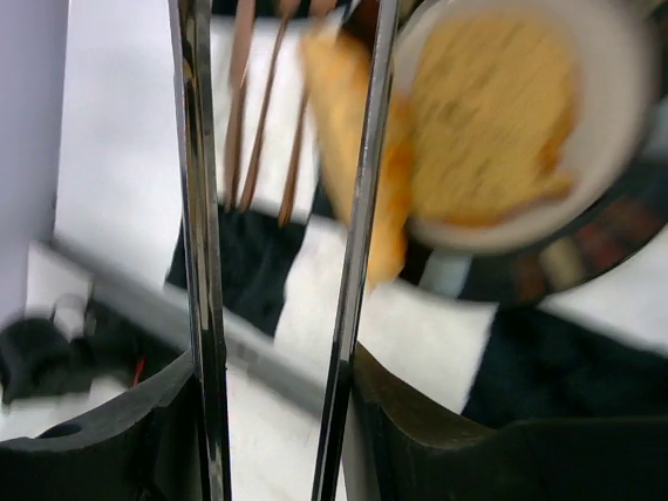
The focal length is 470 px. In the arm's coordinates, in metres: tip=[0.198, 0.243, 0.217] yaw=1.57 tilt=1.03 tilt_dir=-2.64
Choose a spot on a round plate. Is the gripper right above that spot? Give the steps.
Round plate: pixel (609, 38)
Going straight down, the gripper lands at: (461, 307)
Gap right in the picture ≈ 0.074 m
Gap up in the picture ≈ 0.135 m
Picture right, in the arm's axes = (cos(yaw), sin(yaw)) = (cos(1.57), sin(1.57)) = (0.001, 1.000)
Picture up, in the arm's axes = (-sin(yaw), cos(yaw)) = (-1.000, 0.001)
Move = gap right · picture right + gap up · picture up = 0.074 · (0.001, 1.000) + 0.135 · (-1.000, 0.001) = (-0.135, 0.074) m
Goal = tip + move = (0.198, 0.243) + (-0.135, 0.074) = (0.063, 0.317) m
Distance to move = √((-0.135)² + 0.074²) = 0.154 m
Lined up (within 0.02 m)? 0.154 ≥ 0.02, so no
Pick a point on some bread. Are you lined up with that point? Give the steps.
Bread: pixel (495, 85)
Going straight down, the gripper lands at: (461, 307)
Gap right in the picture ≈ 0.025 m
Gap up in the picture ≈ 0.120 m
Picture right, in the arm's axes = (cos(yaw), sin(yaw)) = (cos(1.57), sin(1.57)) = (0.001, 1.000)
Picture up, in the arm's axes = (-sin(yaw), cos(yaw)) = (-1.000, 0.001)
Move = gap right · picture right + gap up · picture up = 0.025 · (0.001, 1.000) + 0.120 · (-1.000, 0.001) = (-0.120, 0.025) m
Goal = tip + move = (0.198, 0.243) + (-0.120, 0.025) = (0.078, 0.268) m
Distance to move = √((-0.120)² + 0.025²) = 0.123 m
Lined up (within 0.02 m)? 0.123 ≥ 0.02, so no
